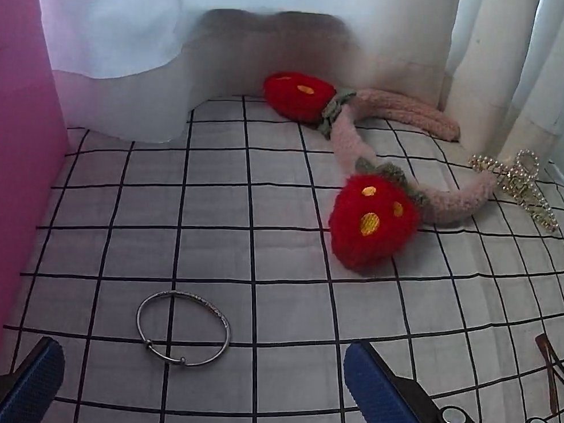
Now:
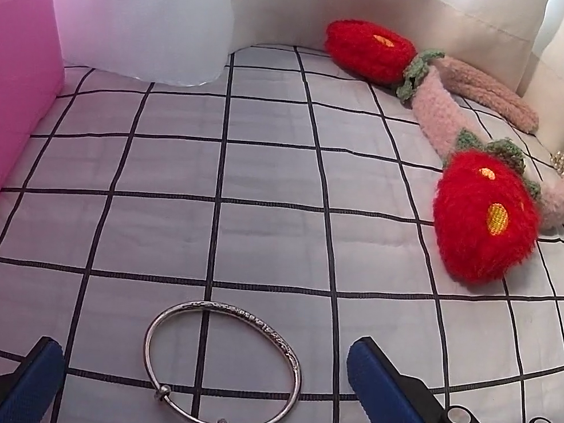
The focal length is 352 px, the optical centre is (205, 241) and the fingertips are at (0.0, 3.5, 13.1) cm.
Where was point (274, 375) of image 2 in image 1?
[214, 331]
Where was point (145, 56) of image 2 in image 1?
[125, 125]
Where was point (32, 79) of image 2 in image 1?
[46, 147]
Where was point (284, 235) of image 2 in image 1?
[222, 247]
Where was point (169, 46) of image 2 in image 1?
[142, 116]
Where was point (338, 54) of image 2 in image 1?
[271, 103]
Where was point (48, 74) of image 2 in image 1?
[57, 141]
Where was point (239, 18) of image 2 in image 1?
[195, 82]
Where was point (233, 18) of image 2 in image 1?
[190, 86]
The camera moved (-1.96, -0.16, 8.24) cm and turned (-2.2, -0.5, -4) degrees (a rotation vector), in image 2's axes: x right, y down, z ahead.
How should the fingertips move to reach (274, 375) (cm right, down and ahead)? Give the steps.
Match in image 1: (214, 331)
Lens distortion: small
Corrected for the turn = (214, 331) rotated by (2.2, 0.5, 4) degrees = (211, 317)
Parallax in x = 211 - 274 = -63 px
Pixels from centre = 211 - 205 = 6 px
Depth = (focal length · move right - pixels from centre · move ahead) / parallax = (352 · (-1.96) - 6 · 8.24) / (-63) = (-689.92 - 49.44) / (-63) = -739.36 / (-63) = 11.7 cm
Right of the camera ≈ 2.5 cm
Down from the camera ≈ 4.7 cm
Offset = (right, down, depth) - fingertips = (2.5, 4.7, 11.7) - (0.0, 3.5, 13.1) = (2.5, 1.2, -1.4) cm
If I closed now, would that point be between the fingertips? maybe
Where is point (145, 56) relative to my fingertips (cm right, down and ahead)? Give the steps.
Match in image 1: (125, 125)
Lens distortion: too large to triangulate
Estimated depth ≈ 18.6 cm
Right of the camera ≈ -3.6 cm
Down from the camera ≈ -11.0 cm
Offset = (right, down, depth) - fingertips = (-3.6, -11.0, 18.6) - (0.0, 3.5, 13.1) = (-3.6, -14.5, 5.5) cm
If I closed now, would that point be between the fingertips? no
